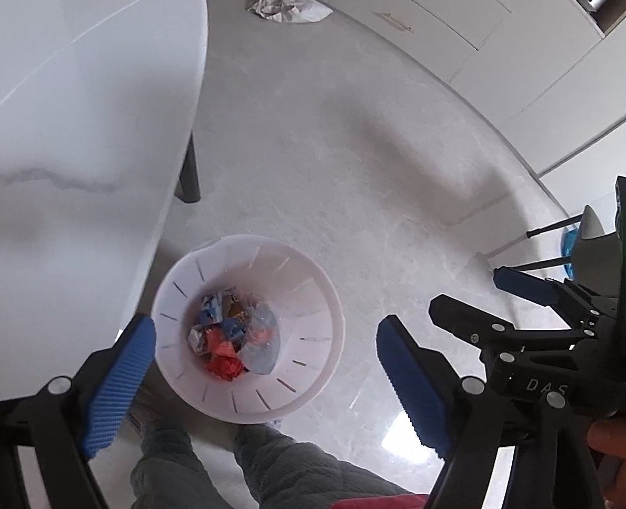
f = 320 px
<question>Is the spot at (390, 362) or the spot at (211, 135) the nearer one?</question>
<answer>spot at (390, 362)</answer>
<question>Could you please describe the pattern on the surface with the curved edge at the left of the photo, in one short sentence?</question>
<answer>It has a marble-like pattern with thin veins.</answer>
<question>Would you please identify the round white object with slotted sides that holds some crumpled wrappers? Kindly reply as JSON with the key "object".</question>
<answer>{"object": "waste bin"}</answer>
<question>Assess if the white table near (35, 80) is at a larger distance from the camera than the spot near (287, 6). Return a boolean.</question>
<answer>false</answer>
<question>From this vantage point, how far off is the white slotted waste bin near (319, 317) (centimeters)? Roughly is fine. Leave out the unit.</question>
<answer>46</answer>
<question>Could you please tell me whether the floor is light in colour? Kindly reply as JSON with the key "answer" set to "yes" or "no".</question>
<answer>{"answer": "yes"}</answer>
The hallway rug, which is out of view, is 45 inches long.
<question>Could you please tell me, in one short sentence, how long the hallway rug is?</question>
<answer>The hallway rug is 45 inches long.</answer>
